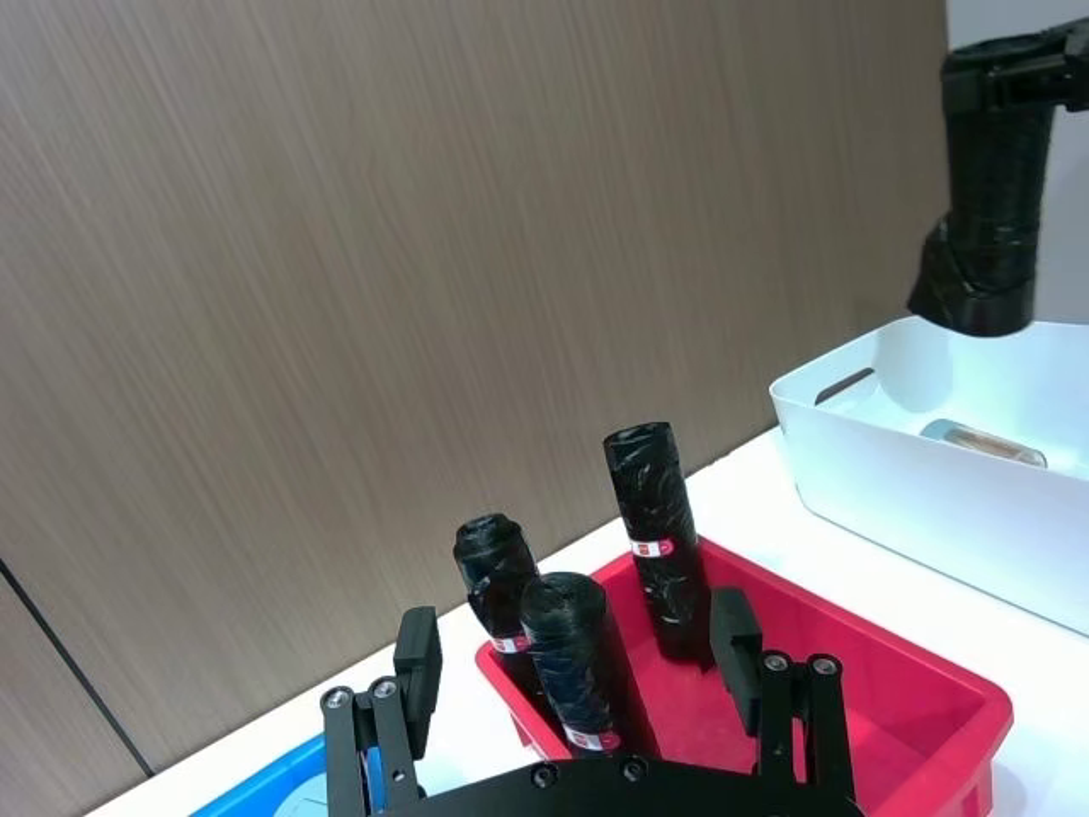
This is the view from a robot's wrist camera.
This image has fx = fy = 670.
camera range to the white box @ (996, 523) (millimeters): 407
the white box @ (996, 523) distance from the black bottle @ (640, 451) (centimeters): 22.1
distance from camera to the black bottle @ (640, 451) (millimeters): 423
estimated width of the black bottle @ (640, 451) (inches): 1.8
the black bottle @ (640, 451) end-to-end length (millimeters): 162
